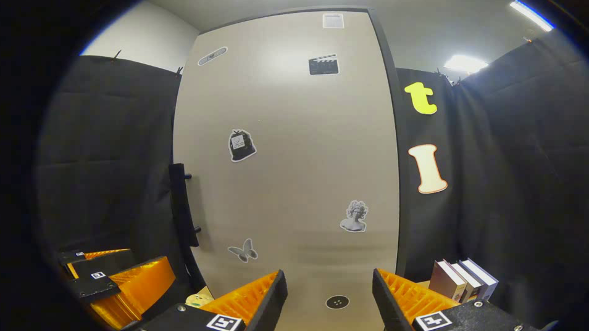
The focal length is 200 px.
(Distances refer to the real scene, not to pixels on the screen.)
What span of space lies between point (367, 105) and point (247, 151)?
0.17m

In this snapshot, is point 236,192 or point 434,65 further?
point 434,65

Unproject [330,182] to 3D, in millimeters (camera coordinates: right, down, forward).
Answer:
(42, 23, 232)

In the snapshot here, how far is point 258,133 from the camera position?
24.6 cm

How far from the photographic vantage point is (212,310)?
7.3 cm

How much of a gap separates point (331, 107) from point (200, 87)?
20.5 centimetres

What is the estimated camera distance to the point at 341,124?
23.0 centimetres

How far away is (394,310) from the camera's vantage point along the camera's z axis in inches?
2.62

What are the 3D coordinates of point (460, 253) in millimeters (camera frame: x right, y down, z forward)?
(860, 518, 666)

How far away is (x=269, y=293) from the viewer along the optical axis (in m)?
0.10

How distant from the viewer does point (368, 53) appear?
223mm

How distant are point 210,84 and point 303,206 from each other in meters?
0.24

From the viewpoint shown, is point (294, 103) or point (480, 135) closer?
point (294, 103)

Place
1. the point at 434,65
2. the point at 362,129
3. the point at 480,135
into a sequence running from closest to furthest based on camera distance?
the point at 362,129
the point at 480,135
the point at 434,65

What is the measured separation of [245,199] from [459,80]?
142.5 centimetres

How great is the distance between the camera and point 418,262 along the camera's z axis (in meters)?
0.74

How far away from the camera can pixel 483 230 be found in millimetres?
569

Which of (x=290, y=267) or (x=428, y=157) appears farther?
(x=428, y=157)

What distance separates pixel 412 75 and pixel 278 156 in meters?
1.26

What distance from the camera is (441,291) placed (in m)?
0.30

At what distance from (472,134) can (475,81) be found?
387mm

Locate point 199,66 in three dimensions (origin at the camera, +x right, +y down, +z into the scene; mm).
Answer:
(-168, -191, 266)

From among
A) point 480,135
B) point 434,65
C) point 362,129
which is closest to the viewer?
point 362,129
